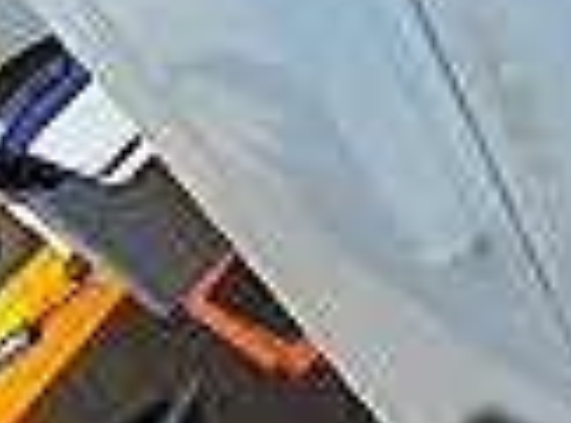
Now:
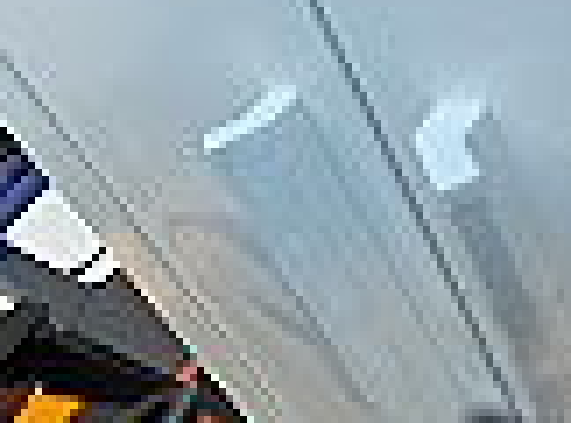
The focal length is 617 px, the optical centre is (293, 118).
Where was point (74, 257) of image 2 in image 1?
[102, 158]
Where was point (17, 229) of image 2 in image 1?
[44, 139]
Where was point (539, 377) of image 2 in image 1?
[508, 108]
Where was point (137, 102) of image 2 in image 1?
out of view
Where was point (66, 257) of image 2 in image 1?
[96, 160]
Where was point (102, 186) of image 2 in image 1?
[124, 47]
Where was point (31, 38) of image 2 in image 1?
out of view
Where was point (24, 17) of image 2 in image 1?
out of view
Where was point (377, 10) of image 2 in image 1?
out of view
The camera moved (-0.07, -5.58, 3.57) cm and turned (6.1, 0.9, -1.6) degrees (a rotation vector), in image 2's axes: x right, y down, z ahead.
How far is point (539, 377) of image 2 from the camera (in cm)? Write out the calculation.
In image 1: (508, 108)
Lens distortion: small
With the camera's turn undone = (508, 108) rotated by (-6.1, -0.9, 1.6) degrees = (497, 180)
Parallax in y = 180 − 377 = -197 px
Pixels from centre = 180 − 118 = 62 px
Depth = (focal length × move down − pixels from centre × move ahead) ÷ parallax = (617 × (-5.58) − 62 × 3.57) ÷ (-197) = (-3442.86 − 221.34) ÷ (-197) = -3664.2 ÷ (-197) = 18.6 cm
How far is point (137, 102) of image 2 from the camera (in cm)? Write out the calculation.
In image 1: out of view, so can't triangulate
Depth by eye ≈ 29.4 cm
